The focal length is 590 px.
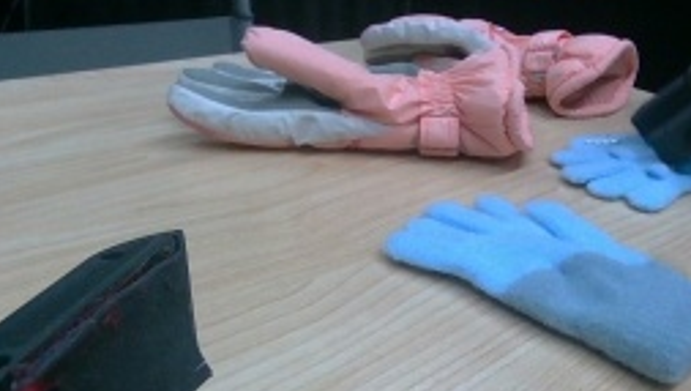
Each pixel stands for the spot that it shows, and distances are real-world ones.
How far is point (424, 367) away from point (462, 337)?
2.1 cm

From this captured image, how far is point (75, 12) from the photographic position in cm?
132.5

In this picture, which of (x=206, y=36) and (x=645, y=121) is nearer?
(x=645, y=121)

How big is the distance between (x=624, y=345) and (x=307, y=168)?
0.20 m

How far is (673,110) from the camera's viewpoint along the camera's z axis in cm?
32.3

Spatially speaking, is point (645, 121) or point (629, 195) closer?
point (629, 195)

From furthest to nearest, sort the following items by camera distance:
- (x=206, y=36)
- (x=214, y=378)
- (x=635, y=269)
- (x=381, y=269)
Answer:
(x=206, y=36)
(x=381, y=269)
(x=635, y=269)
(x=214, y=378)

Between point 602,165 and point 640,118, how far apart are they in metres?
0.04

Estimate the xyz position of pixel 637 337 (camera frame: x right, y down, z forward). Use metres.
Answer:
(0.094, 0.045, 0.177)

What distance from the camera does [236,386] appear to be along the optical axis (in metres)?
0.18

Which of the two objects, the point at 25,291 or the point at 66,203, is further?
the point at 66,203

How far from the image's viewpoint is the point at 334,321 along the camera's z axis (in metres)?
0.21

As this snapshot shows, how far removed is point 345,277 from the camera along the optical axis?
0.771 feet

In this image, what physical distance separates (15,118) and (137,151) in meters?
0.10

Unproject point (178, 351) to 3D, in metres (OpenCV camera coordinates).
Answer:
(-0.024, 0.023, 0.088)

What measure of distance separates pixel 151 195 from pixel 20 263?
69 mm

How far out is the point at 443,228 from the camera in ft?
0.83

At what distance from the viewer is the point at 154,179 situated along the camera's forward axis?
31.5cm

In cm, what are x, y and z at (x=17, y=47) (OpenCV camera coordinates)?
(-57.9, -26.1, 116.1)

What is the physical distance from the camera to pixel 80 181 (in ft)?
1.02

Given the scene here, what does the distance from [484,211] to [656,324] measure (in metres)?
0.10

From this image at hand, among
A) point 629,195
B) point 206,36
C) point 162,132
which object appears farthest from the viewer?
point 206,36

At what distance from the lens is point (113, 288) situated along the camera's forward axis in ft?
0.25
